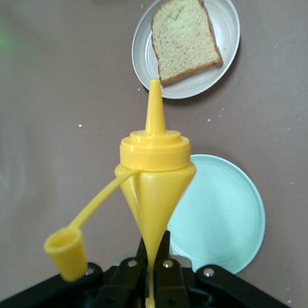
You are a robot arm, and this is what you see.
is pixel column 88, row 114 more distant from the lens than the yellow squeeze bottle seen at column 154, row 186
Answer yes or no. Yes.
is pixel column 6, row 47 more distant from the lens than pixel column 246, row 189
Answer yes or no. Yes.
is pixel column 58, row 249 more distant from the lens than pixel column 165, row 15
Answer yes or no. No.
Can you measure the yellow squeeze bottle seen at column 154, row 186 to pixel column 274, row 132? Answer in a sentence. It comes to 31.5 centimeters.
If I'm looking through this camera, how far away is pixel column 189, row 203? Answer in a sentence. I'd estimate 42.2 centimeters.
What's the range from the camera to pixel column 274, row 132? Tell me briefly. Close to 37.1 centimeters.
